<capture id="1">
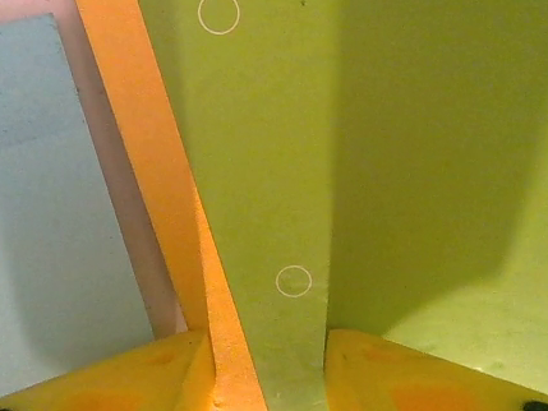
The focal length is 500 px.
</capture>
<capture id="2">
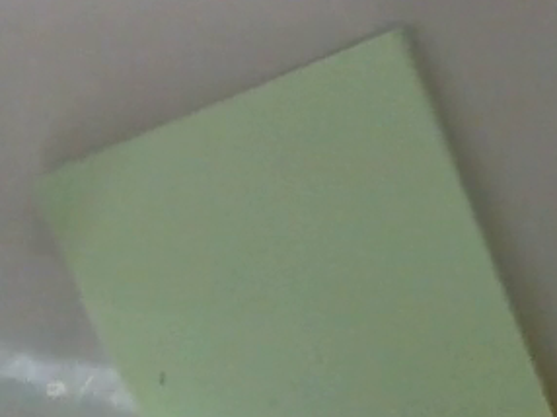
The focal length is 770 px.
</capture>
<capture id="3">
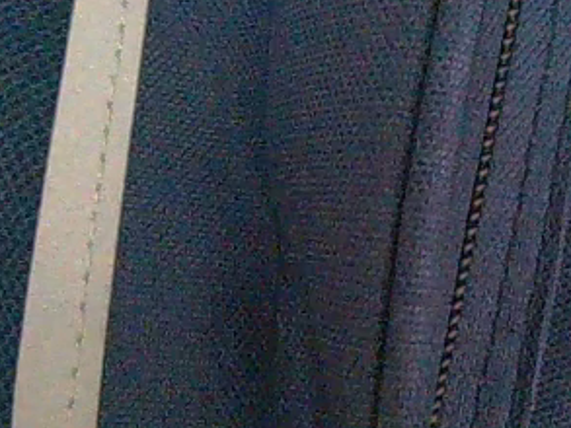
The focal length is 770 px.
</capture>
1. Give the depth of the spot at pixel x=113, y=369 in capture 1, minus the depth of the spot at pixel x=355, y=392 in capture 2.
-1.0 inches.
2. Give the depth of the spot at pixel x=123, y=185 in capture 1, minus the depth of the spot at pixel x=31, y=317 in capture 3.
-0.9 inches.
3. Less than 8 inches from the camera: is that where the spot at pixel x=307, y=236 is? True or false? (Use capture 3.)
True.
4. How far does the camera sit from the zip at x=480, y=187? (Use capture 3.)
About 3.1 inches.
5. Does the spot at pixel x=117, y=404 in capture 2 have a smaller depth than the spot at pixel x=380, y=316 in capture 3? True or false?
False.
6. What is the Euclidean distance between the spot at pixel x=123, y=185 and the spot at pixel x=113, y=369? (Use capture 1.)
About 1.1 inches.
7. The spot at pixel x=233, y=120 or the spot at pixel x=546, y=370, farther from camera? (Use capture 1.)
The spot at pixel x=546, y=370.
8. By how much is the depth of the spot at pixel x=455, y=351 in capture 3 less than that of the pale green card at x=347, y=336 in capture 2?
0.8 inches.
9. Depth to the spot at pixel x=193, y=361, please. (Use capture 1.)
About 3.2 inches.
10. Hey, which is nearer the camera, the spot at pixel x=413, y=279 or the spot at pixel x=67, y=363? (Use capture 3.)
The spot at pixel x=413, y=279.
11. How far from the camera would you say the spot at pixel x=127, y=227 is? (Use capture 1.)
About 3.3 inches.
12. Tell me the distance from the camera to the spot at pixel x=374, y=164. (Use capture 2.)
About 3.6 inches.
